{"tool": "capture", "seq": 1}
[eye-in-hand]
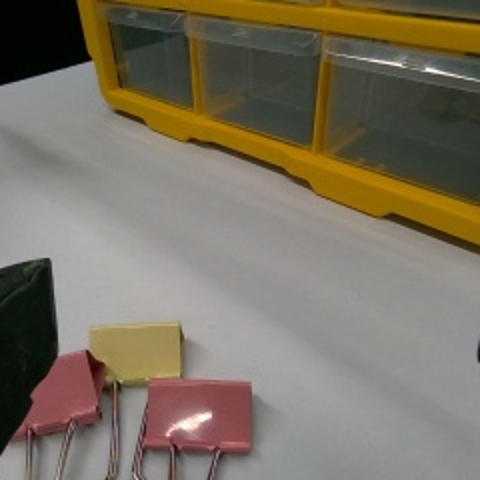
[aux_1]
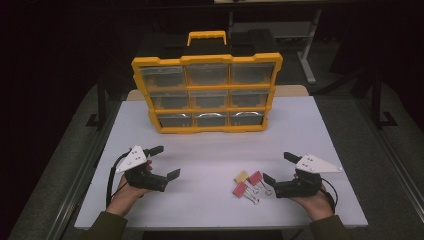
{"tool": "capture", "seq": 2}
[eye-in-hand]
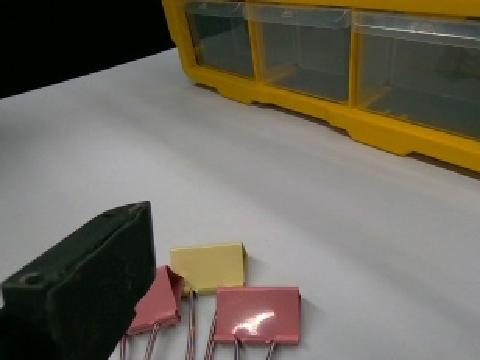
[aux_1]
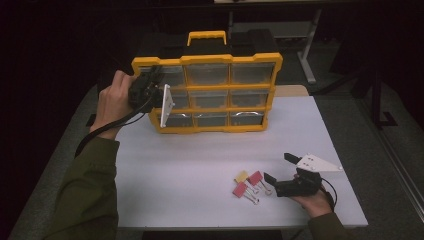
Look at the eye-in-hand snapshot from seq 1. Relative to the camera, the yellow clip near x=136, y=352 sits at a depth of 19.5 centimetres.
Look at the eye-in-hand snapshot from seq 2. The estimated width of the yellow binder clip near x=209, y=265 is 2.7 centimetres.
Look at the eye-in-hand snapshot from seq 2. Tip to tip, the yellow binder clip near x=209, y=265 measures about 4.0 centimetres.
